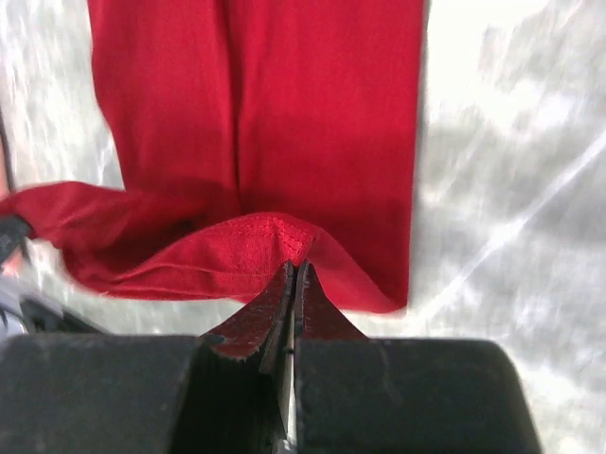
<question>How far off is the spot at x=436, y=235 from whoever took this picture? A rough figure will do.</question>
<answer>Roughly 0.21 metres from the viewpoint.</answer>
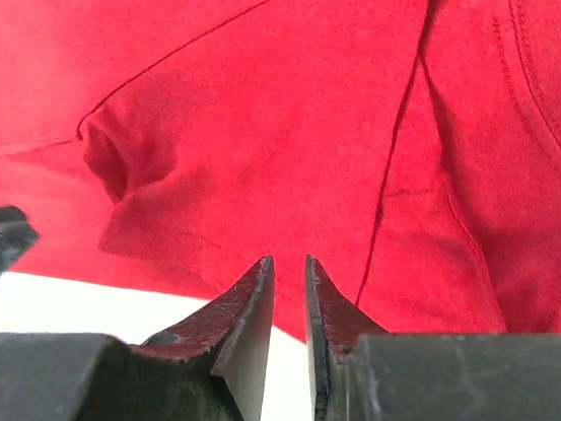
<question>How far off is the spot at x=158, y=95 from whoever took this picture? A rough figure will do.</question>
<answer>Roughly 0.24 metres from the viewpoint.</answer>
